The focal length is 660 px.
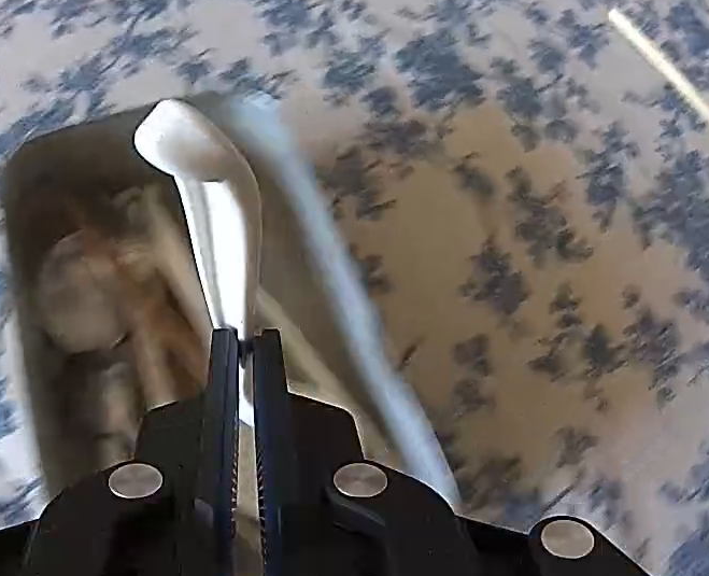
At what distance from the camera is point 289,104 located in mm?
344

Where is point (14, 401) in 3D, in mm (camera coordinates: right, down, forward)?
(-139, 52, 249)

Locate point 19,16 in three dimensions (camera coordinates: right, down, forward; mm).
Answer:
(-209, -168, 353)

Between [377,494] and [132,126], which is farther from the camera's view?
[132,126]

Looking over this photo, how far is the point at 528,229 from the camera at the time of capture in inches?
12.75

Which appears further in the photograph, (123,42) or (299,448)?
(123,42)

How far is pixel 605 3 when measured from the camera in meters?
0.431

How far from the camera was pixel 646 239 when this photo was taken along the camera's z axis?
0.330 metres

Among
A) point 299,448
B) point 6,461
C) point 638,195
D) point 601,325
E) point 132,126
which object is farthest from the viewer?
point 638,195

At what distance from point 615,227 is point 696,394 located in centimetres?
9.8

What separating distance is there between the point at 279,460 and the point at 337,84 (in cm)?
29.7

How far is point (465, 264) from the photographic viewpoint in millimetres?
310

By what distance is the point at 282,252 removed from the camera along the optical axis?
0.960ft

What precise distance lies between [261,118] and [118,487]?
21.9 cm

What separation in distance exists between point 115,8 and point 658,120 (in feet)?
1.149

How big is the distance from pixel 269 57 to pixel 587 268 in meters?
0.210

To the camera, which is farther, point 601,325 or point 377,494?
point 601,325

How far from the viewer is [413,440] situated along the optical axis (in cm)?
23.2

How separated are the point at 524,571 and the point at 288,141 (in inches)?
8.56

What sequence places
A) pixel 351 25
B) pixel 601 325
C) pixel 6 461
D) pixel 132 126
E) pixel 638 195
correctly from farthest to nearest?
pixel 351 25 > pixel 638 195 > pixel 601 325 > pixel 132 126 > pixel 6 461

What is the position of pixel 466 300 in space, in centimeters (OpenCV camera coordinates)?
(5.1, 0.7, 30.1)

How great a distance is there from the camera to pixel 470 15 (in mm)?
401

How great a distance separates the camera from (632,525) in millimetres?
258
